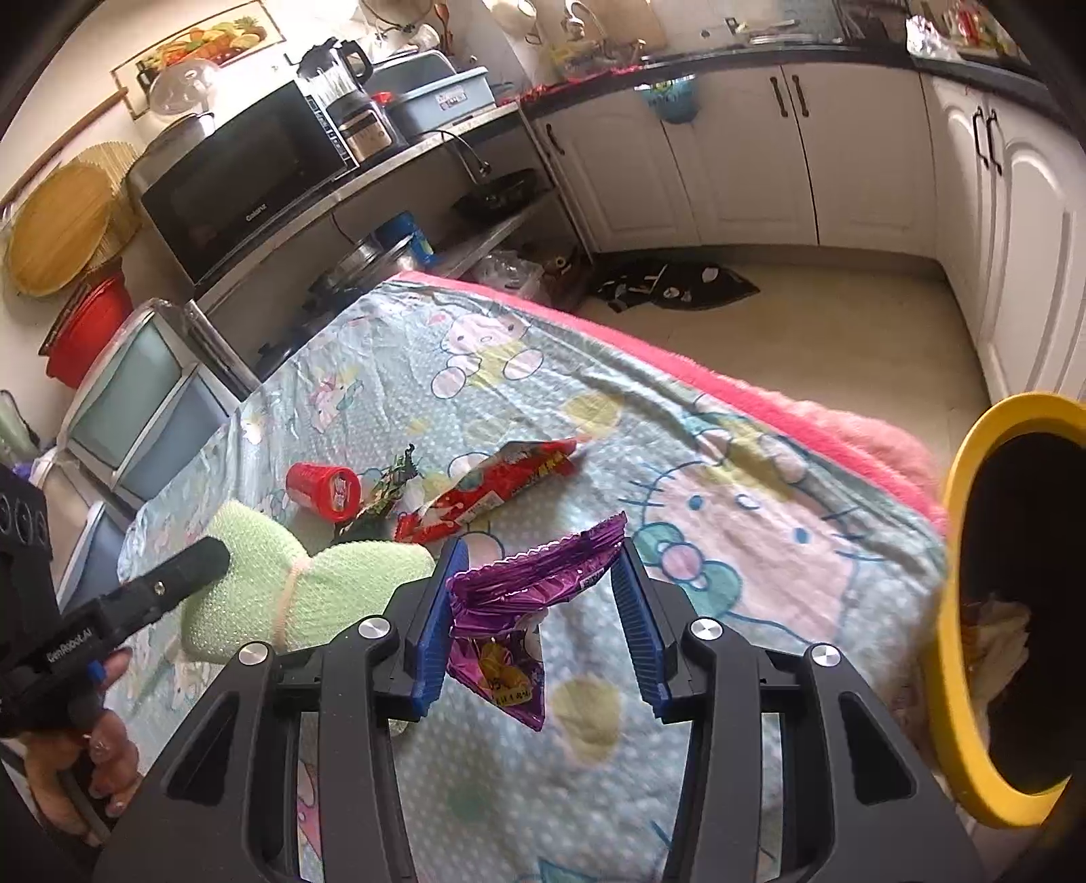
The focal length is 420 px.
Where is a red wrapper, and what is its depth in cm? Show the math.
Pixel: (518, 464)
Endpoints: (474, 468), (494, 507)
Size in pixels = √((494 - 474)² + (507 - 468)²) = 44 px
Physical size ≈ 2.2 cm
Depth = focal length · physical size / size in pixels = 420 · 2.2 / 44 = 21.0 cm
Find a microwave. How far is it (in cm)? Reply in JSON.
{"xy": [269, 160], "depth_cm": 53.7}
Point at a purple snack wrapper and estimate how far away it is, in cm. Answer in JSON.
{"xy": [499, 602], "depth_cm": 10.4}
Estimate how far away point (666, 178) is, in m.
1.080
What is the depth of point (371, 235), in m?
0.974
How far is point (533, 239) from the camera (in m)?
1.467
